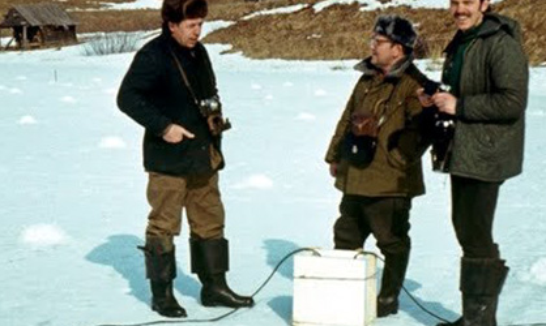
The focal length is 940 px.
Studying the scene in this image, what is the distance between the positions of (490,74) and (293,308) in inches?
70.3

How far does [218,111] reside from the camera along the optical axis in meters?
5.54

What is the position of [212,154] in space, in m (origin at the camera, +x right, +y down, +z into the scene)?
(-0.36, -0.05, 5.62)

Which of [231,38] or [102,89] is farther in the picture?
[231,38]

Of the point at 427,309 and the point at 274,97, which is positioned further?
the point at 274,97

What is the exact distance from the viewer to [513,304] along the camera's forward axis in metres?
5.82

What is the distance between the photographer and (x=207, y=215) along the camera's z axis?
5745 millimetres

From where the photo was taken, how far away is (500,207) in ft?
29.7

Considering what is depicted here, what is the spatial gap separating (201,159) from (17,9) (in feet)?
145

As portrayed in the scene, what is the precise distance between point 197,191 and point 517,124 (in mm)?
1998

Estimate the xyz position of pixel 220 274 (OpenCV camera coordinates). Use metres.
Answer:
(-0.33, 0.69, 5.83)

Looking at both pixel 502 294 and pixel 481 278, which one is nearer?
pixel 481 278

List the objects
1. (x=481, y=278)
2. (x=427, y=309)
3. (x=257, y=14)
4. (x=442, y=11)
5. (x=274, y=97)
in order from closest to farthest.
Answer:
(x=481, y=278), (x=427, y=309), (x=274, y=97), (x=442, y=11), (x=257, y=14)

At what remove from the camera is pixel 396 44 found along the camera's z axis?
205 inches

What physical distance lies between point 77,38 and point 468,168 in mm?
48228

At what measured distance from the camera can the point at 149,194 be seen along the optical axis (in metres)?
5.56

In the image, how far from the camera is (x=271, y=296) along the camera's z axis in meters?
6.14

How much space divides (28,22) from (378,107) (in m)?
44.2

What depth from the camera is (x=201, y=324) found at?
548 cm

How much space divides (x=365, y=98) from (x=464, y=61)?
0.86m

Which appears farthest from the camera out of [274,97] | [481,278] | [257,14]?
[257,14]

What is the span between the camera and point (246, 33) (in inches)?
1562

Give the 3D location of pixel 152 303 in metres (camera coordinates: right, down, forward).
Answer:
(-0.75, 0.87, 5.81)
